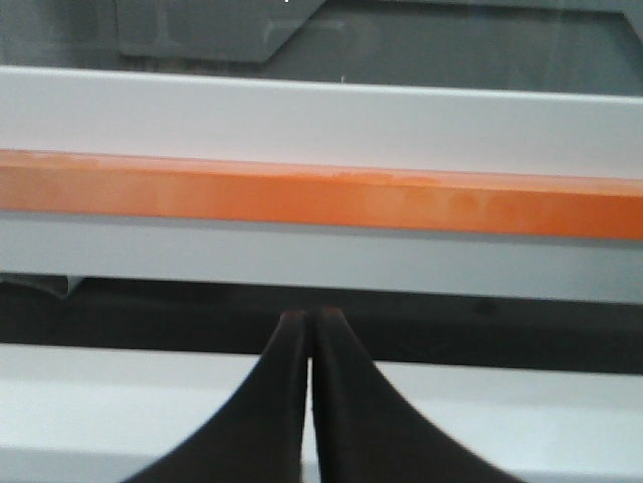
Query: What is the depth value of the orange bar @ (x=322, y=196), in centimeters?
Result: 21.7 centimeters
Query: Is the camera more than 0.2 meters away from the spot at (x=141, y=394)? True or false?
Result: true
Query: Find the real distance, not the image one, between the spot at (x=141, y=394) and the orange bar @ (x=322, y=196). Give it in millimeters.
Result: 129 millimeters
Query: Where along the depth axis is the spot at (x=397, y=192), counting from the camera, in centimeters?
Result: 21.5 centimeters
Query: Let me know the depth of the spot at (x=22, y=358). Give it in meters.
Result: 0.258 meters
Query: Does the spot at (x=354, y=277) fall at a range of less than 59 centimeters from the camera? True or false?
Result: true
